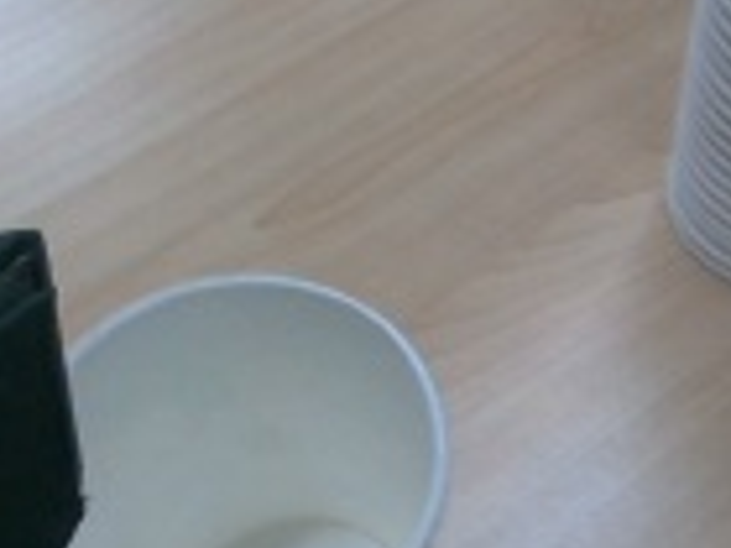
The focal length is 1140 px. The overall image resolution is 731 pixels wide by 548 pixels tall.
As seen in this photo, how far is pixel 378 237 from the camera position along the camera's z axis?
31.3 cm

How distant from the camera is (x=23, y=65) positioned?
0.369m

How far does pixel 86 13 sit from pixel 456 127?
0.130 meters

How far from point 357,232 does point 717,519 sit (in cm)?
12.4

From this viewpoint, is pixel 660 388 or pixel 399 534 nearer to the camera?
pixel 399 534

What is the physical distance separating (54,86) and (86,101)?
0.042 ft

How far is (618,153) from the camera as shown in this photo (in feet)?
1.063

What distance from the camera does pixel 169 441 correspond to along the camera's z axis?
0.230m

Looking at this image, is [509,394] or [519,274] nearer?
[509,394]

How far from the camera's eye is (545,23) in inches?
14.24

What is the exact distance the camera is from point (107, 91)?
0.358 meters

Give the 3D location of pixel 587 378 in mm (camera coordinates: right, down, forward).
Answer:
(56, 26, 278)

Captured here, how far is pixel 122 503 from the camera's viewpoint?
0.228 meters

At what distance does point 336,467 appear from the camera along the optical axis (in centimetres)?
24.7

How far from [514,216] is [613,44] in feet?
0.261

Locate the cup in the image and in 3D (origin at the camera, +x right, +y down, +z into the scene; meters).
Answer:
(253, 508), at (-0.024, 0.052, 0.259)

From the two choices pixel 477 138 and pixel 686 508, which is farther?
pixel 477 138

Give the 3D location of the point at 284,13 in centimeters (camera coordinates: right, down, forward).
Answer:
(-2.4, -8.4, 37.5)
